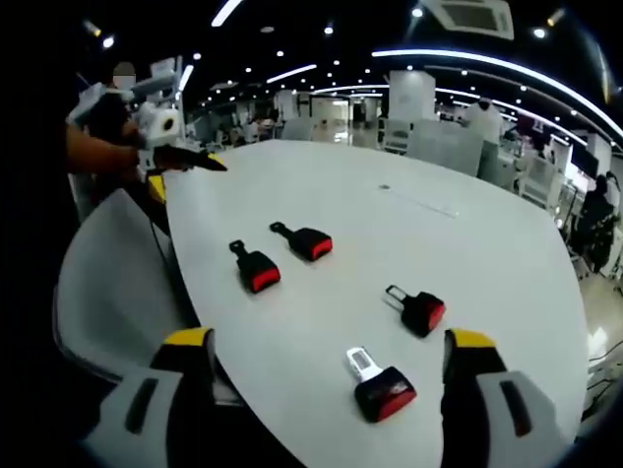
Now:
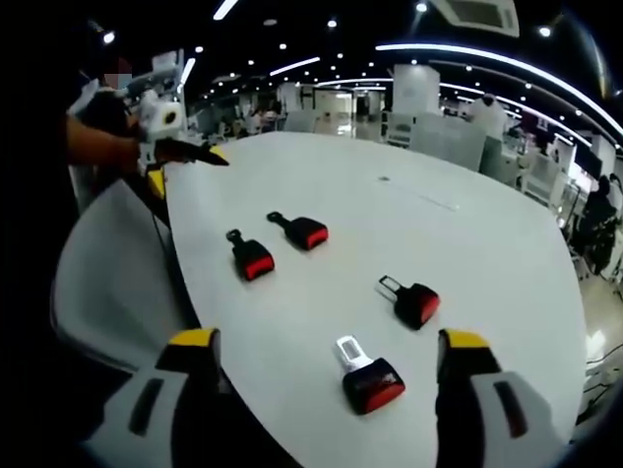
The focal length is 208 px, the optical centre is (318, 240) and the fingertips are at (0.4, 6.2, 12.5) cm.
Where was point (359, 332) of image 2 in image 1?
[368, 342]
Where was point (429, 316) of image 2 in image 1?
[436, 324]
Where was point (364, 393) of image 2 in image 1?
[377, 402]
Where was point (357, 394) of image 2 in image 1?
[370, 403]
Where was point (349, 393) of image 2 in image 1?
[361, 403]
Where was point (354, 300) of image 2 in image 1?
[361, 310]
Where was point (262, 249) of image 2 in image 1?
[267, 261]
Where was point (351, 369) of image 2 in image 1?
[363, 380]
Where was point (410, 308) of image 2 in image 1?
[417, 317]
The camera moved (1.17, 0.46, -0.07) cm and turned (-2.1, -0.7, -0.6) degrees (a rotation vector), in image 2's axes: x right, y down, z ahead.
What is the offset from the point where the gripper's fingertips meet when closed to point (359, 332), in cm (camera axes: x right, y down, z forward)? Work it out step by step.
In image 1: (368, 342)
Lens distortion: too large to triangulate
Estimated depth ~ 22.5 cm
Right of the camera ~ 4.9 cm
Down from the camera ~ 10.8 cm
Offset = (right, down, depth) - fingertips = (4.9, 10.8, 22.5) - (0.4, 6.2, 12.5) = (4.5, 4.6, 10.0) cm
Would closing now pinch that exact spot? no
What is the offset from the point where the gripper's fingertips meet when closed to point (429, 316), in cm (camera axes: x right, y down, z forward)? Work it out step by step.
In image 1: (436, 324)
Lens distortion: too large to triangulate
Estimated depth ~ 22.1 cm
Right of the camera ~ 13.9 cm
Down from the camera ~ 9.5 cm
Offset = (right, down, depth) - fingertips = (13.9, 9.5, 22.1) - (0.4, 6.2, 12.5) = (13.5, 3.3, 9.6) cm
Would closing now pinch that exact spot? no
